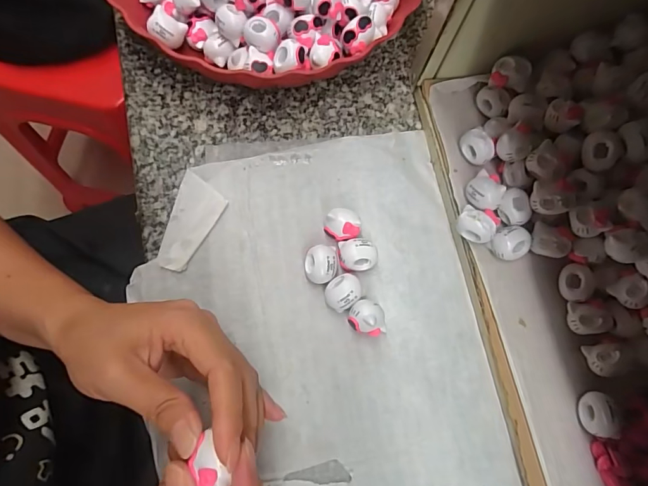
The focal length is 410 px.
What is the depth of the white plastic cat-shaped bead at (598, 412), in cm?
24.9
